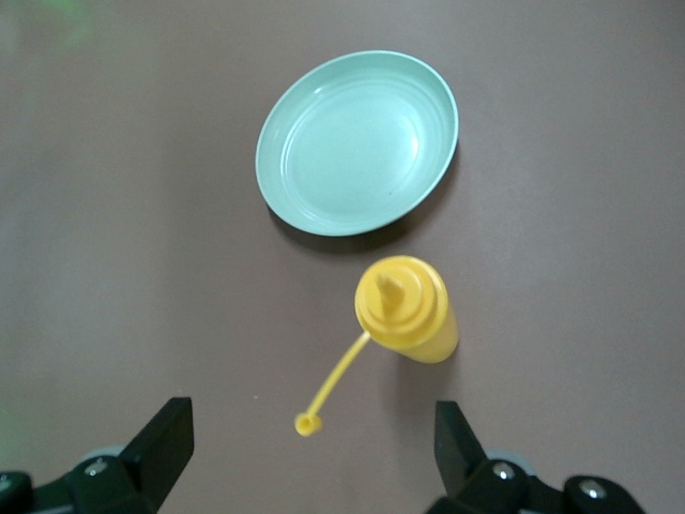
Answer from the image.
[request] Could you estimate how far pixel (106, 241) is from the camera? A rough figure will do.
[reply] 19 in.
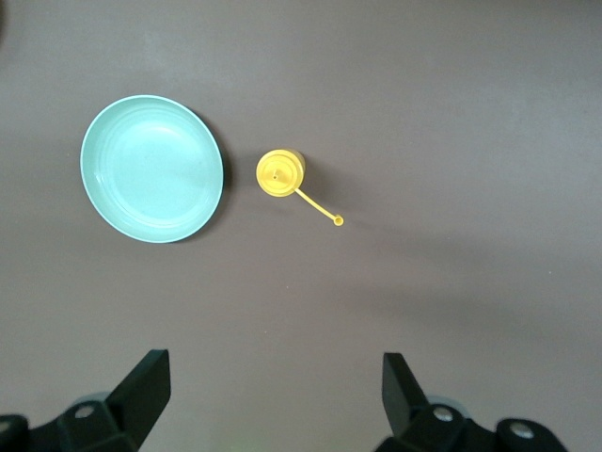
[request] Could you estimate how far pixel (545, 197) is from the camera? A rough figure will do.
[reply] 20 in.
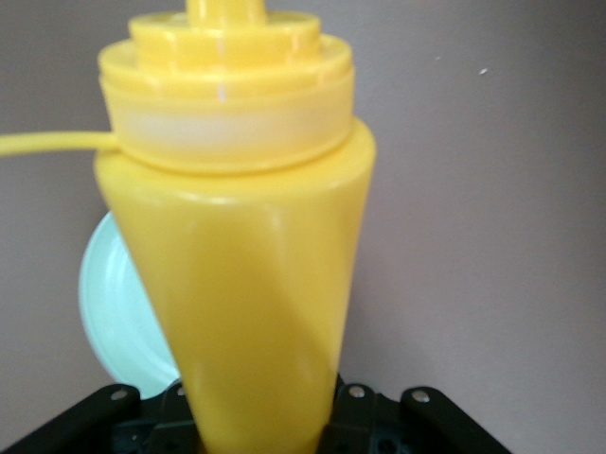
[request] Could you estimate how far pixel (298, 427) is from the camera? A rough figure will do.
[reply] 4 in.
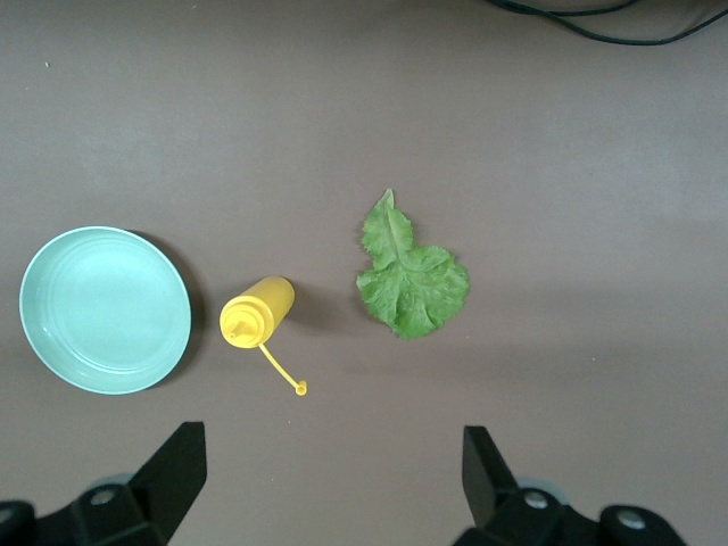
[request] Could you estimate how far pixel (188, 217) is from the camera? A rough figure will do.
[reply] 20 in.
